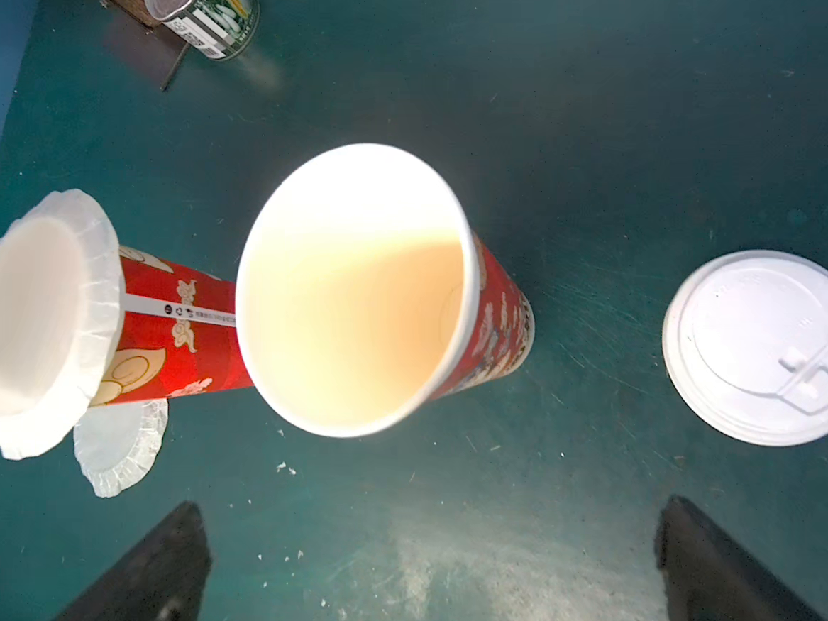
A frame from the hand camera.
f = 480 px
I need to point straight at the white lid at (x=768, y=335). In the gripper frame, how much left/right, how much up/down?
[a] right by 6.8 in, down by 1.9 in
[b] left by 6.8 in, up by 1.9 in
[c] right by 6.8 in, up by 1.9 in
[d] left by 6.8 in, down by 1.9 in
a
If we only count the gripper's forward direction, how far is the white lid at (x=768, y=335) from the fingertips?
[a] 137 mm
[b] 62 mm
a
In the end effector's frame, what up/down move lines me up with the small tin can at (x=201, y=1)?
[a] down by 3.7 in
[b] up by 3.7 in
b
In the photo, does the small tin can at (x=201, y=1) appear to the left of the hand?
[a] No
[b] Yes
b
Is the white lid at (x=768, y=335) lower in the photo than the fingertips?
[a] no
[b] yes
a
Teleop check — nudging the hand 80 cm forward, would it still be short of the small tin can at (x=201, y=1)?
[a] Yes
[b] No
b
